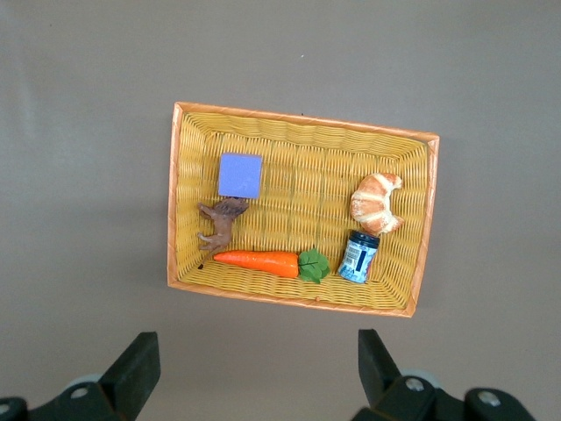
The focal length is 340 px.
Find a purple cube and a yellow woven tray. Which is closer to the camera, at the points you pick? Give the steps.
Purple cube: pixel (240, 170), depth: about 49.8 cm
Yellow woven tray: pixel (316, 158), depth: about 55.4 cm
Depths: 49.8 < 55.4
Answer: purple cube
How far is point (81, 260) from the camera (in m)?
0.579
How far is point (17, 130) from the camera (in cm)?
55.5
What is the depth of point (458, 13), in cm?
52.6
